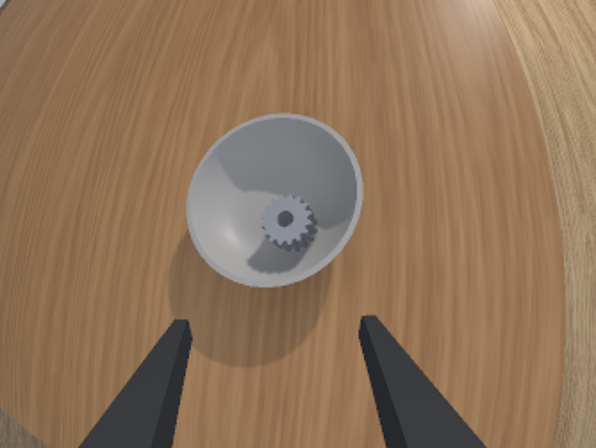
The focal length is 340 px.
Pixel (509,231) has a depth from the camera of 16.3 cm.
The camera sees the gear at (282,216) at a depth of 17.6 cm.
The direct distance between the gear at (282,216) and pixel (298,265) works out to 2.6 cm.
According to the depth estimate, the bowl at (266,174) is 20.1 cm from the camera.
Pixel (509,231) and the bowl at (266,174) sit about 14.5 cm from each other.
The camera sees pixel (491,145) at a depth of 17.7 cm.
